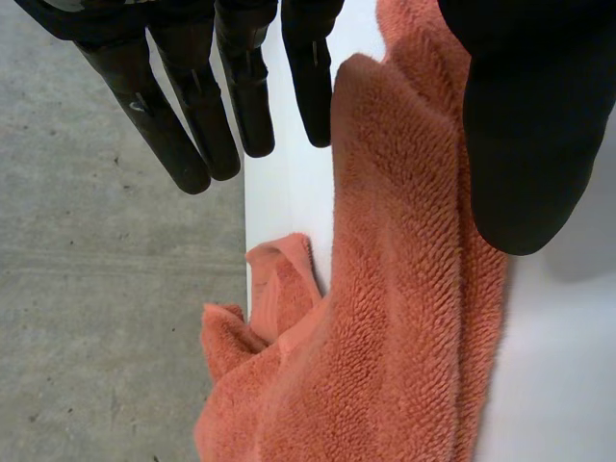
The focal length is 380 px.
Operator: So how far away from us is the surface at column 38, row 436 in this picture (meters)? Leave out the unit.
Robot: 0.352
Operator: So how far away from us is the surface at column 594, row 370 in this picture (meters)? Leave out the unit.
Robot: 0.104
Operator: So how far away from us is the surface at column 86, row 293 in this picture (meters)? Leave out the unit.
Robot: 0.412
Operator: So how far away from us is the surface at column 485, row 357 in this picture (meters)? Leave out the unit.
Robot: 0.128
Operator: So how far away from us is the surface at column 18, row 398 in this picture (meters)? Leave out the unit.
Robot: 0.356
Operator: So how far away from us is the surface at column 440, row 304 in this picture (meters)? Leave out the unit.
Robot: 0.122
